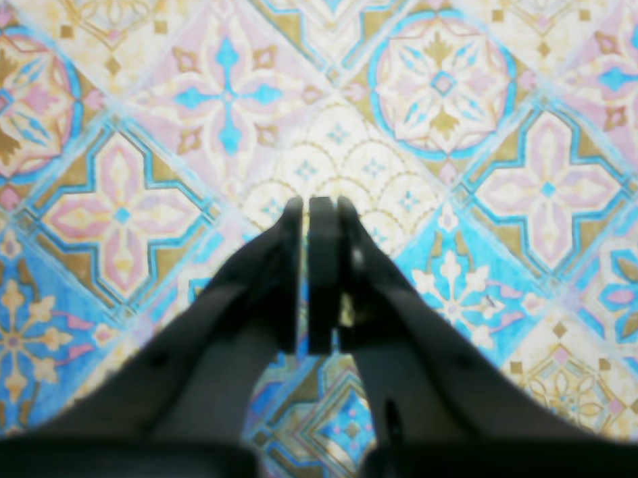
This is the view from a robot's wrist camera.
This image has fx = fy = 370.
Tell me if the spot at pixel (27, 423) is nearer to the camera than 0.48 m. Answer yes or no.
=> yes
distance camera the spot at pixel (277, 445)
Reply in plain English.
=> It's about 0.207 m away.
I'd like to know the distance between the spot at pixel (76, 63) and the spot at pixel (134, 173). Reply in plain English.
=> Best guess: 0.070 m.
Can you estimate how far the spot at pixel (277, 445) is from the spot at pixel (309, 188)? Reply in plain English.
=> ~0.148 m
What's the depth of the spot at pixel (76, 63) in this frame? Reply in plain English.
=> 0.205 m, roughly.
Estimate the distance that separates the spot at pixel (27, 423) and the spot at pixel (340, 186). Reply in plain English.
=> Estimated: 0.219 m.
